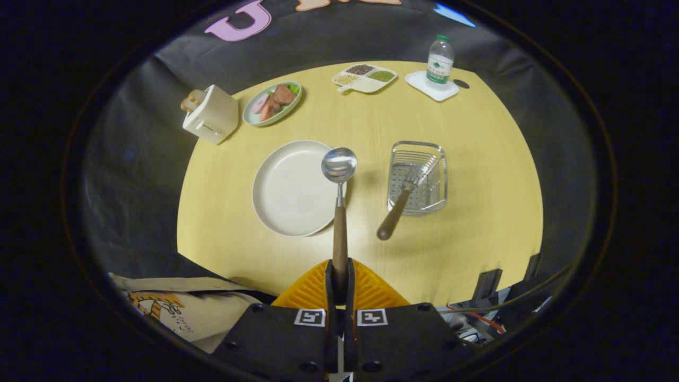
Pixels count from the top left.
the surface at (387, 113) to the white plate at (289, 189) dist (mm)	294
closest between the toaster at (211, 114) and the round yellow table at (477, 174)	round yellow table
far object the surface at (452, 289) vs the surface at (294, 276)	surface at (294, 276)
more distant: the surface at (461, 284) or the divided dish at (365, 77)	divided dish at (365, 77)
